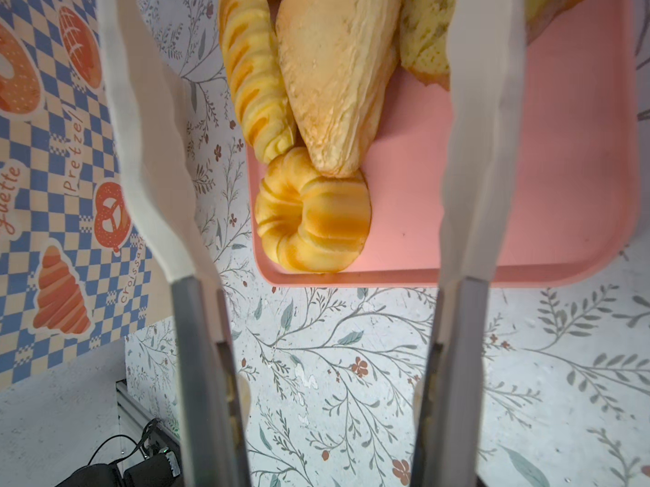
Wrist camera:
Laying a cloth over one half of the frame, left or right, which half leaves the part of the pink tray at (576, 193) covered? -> right
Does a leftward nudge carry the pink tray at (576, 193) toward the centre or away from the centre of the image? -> toward the centre
